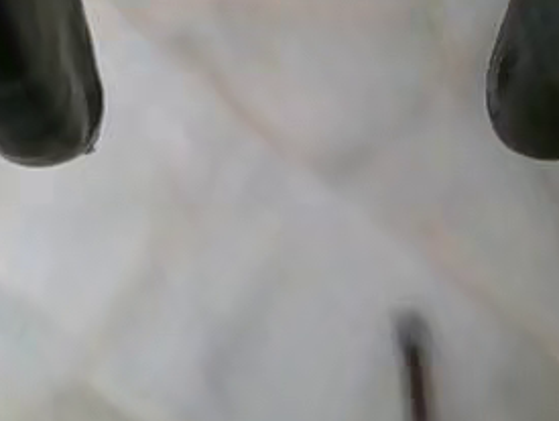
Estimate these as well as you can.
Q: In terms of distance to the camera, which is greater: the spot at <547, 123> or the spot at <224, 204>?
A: Looks like the spot at <224, 204>.
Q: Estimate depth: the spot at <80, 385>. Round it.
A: Close to 73cm.
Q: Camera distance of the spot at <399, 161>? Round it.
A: It's 67cm away.
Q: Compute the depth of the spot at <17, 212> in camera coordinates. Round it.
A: It's roughly 68cm from the lens.
